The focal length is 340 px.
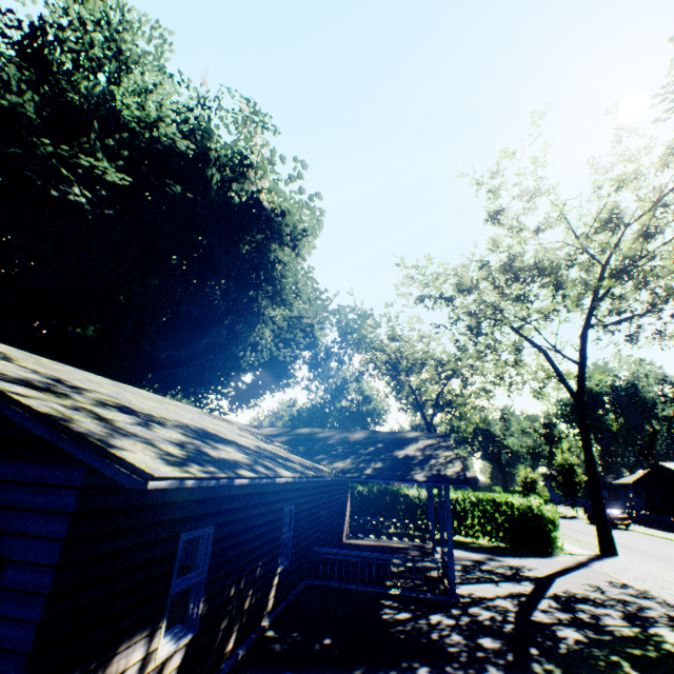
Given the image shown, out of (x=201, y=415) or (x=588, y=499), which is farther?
(x=588, y=499)

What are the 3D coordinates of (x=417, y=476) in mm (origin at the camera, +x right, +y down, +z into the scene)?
(2831, 4904, 11844)

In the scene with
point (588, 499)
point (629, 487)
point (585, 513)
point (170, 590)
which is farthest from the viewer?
point (588, 499)

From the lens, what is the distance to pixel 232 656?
6.69m

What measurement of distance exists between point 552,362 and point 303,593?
22541 millimetres

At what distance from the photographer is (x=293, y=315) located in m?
19.0

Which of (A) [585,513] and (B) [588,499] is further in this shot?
(B) [588,499]

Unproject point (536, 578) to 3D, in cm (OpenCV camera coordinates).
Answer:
(840, 1017, 1418)

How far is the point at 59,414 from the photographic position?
141 inches

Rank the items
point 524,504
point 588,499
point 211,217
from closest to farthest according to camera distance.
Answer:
point 211,217 < point 524,504 < point 588,499

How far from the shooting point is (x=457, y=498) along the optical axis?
22.1 m

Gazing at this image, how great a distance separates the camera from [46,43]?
47.7 ft

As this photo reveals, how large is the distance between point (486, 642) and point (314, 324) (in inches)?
835

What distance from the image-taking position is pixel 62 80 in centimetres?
1274

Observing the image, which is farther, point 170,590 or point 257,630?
point 257,630

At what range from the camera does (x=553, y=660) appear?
7648mm

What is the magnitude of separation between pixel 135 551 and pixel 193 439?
5.55ft

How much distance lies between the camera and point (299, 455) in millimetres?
12656

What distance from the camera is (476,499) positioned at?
21.6 m

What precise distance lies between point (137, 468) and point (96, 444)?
0.52 metres

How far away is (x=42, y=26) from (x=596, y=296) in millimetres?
31666

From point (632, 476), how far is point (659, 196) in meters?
44.8

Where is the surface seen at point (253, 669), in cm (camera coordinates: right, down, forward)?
(-165, 657, 666)
